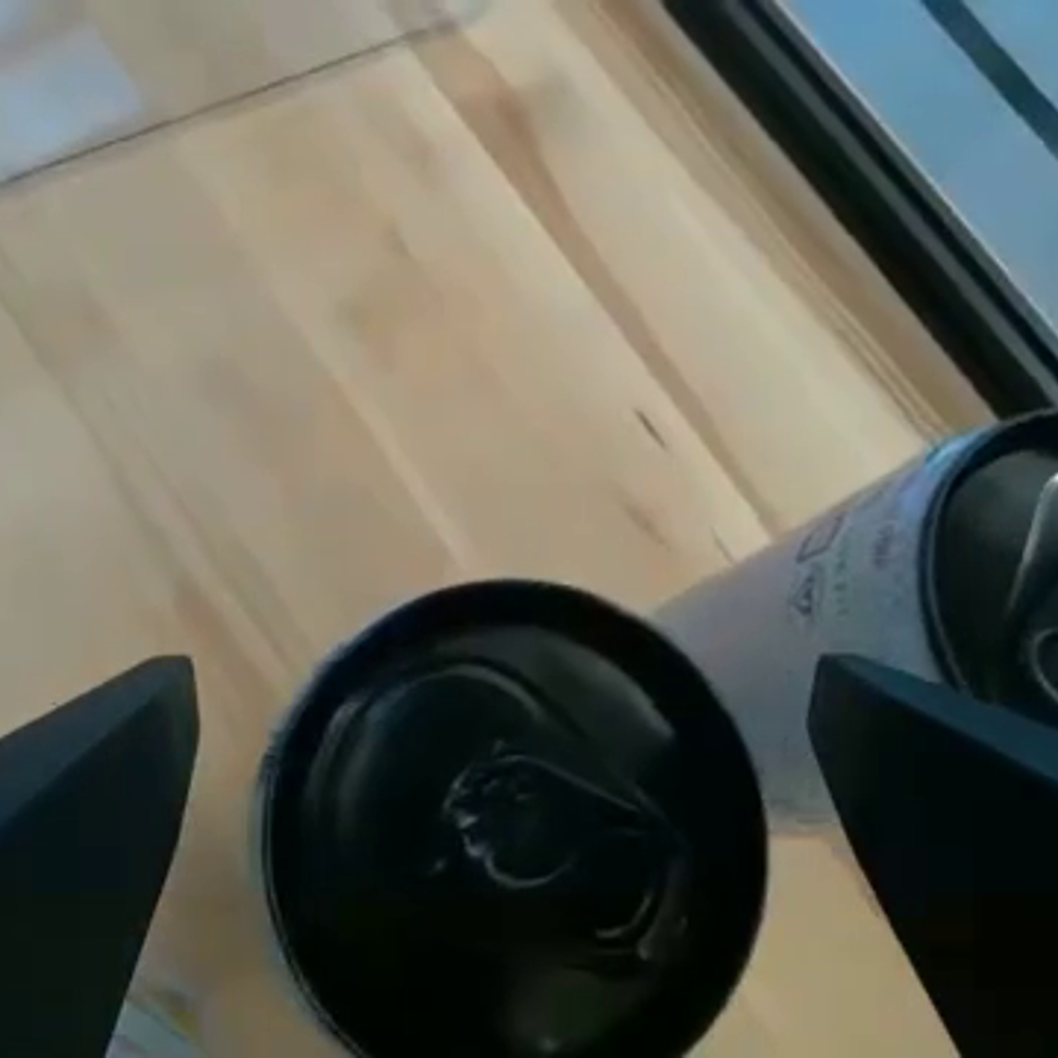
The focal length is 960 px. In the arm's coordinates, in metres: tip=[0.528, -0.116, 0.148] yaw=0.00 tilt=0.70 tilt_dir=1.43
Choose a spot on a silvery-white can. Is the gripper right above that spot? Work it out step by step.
Silvery-white can: pixel (1050, 571)
Going straight down, the gripper lands at: (517, 690)
Gap right in the image ~ 0.070 m
Gap up in the image ~ 0.016 m
Image right, in the arm's axes = (cos(yaw), sin(yaw)) = (cos(0.00), sin(0.00)) = (1.000, 0.000)
Image up, in the arm's axes = (-sin(yaw), cos(yaw)) = (0.000, 1.000)
Move = gap right * image right + gap up * image up = 0.070 * (1.000, 0.000) + 0.016 * (0.000, 1.000) = (0.070, 0.016) m
Goal = tip + move = (0.528, -0.116) + (0.070, 0.016) = (0.598, -0.100) m
Distance to move = sqrt(0.070**2 + 0.016**2) = 0.072 m
Lined up (within 0.02 m)? 0.072 >= 0.02, so no
